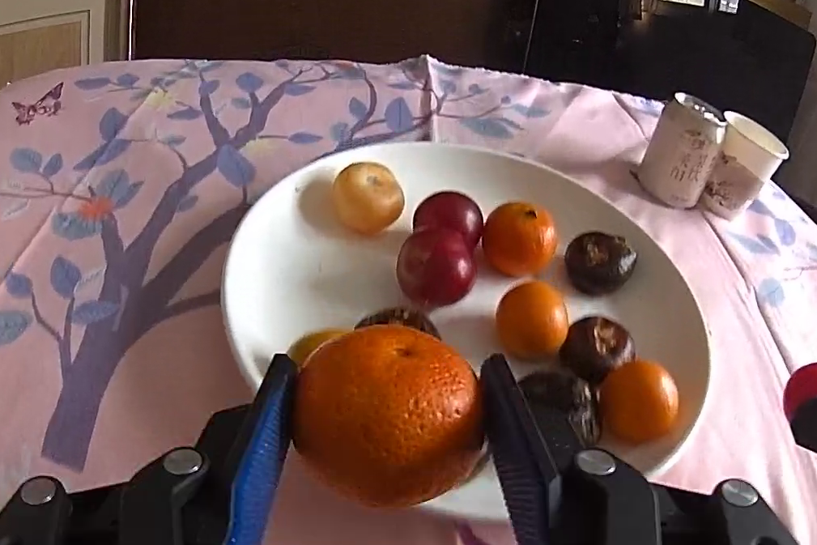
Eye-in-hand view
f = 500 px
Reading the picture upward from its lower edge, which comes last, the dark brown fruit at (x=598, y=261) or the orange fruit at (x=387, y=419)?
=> the dark brown fruit
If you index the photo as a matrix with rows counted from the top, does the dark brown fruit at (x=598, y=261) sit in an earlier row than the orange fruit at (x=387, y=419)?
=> yes
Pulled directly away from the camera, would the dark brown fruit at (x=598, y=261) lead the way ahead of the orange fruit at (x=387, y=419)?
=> yes
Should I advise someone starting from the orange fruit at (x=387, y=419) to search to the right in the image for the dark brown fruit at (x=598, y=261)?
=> yes
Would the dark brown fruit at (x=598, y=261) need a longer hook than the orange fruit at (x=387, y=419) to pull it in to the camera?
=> yes
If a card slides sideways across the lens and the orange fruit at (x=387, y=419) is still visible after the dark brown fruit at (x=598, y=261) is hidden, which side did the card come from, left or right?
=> right
